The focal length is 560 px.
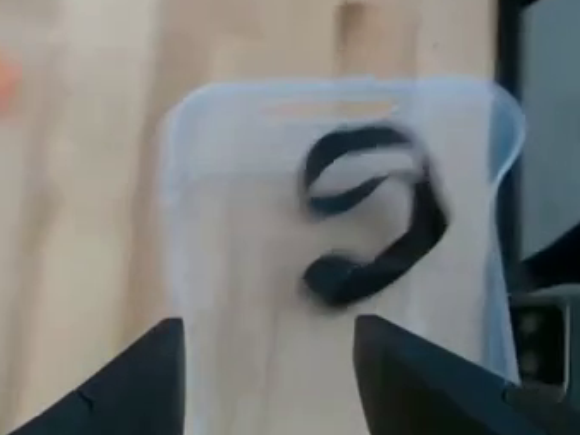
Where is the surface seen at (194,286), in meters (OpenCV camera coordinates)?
(-0.045, 0.032, 0.252)

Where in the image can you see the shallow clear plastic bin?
(228, 351)

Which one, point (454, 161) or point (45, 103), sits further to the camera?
point (454, 161)

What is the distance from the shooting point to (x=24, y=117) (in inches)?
9.49

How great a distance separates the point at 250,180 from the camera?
10.61 inches

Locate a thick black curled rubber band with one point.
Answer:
(392, 252)

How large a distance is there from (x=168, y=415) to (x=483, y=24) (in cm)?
30.7

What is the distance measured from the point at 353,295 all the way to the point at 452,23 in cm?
16.7

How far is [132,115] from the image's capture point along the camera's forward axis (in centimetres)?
25.7

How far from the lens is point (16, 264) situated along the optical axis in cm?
22.9

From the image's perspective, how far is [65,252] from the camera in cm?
23.7

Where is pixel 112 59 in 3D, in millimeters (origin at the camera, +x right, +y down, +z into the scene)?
(-85, -76, 258)

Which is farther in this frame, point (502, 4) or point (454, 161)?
point (502, 4)

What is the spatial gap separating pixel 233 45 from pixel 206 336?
144 mm

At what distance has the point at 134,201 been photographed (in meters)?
0.250

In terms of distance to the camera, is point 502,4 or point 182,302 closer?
point 182,302

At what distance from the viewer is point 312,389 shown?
0.261 meters

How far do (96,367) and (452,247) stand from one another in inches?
7.30

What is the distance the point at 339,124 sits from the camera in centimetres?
28.9
